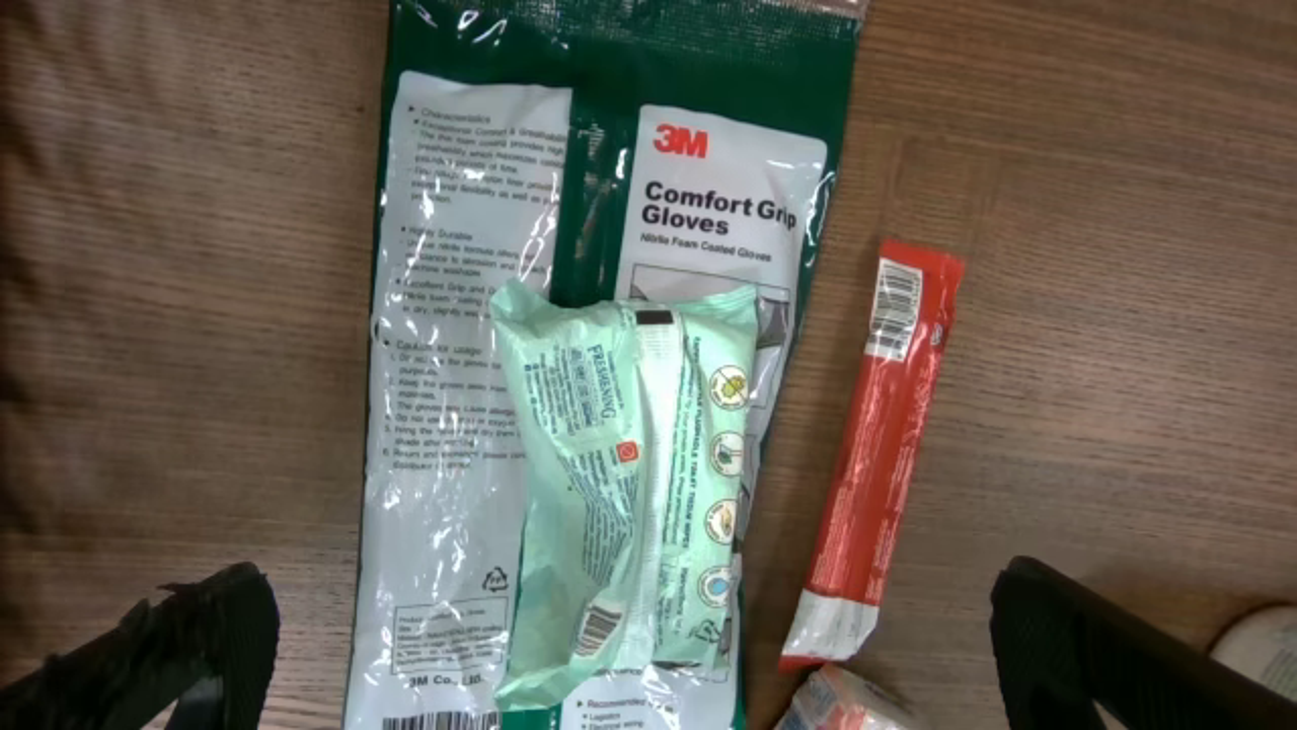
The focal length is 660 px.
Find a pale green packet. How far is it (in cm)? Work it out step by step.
Position in the image: (629, 372)
Opposite edges: (625, 303), (625, 668)
Size in pixels = 668 - 303 = 365 px
Real size ≈ 10.8 cm
Distance from the camera = focal length * real size / size in pixels = 660 * 10.8 / 365 = 19.5 cm
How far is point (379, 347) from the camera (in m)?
0.191
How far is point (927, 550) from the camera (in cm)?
24.3
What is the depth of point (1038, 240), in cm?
23.2
